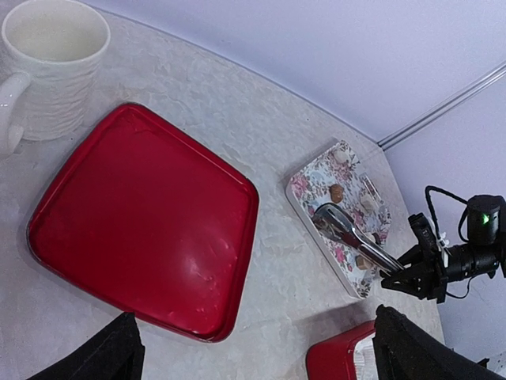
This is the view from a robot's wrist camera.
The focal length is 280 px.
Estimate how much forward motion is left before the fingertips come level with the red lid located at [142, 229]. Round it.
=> About 12 cm, forward only.
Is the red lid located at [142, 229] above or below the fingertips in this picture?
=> The red lid located at [142, 229] appears above the fingertips in the picture.
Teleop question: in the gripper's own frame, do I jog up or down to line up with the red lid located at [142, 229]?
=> Move the gripper down.
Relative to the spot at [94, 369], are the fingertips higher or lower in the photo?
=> In the photo, the fingertips appear higher than the spot at [94, 369].
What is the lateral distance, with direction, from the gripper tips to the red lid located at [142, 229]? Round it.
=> That's 9 cm left.
